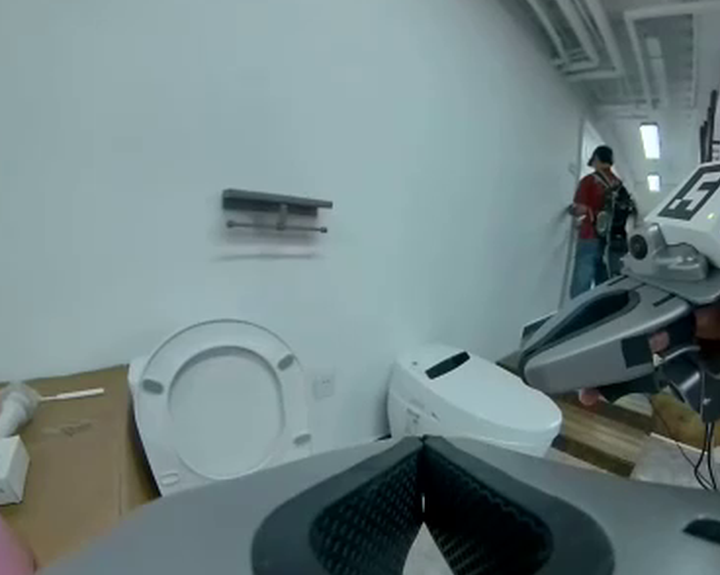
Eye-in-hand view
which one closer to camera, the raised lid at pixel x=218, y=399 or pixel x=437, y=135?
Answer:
the raised lid at pixel x=218, y=399
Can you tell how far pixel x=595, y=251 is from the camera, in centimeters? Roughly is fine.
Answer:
190 centimeters
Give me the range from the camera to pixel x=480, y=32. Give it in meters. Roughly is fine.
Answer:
1.20 meters
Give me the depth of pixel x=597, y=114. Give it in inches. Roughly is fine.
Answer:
96 inches
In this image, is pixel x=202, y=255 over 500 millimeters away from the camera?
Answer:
yes
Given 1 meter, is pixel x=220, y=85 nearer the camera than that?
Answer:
yes
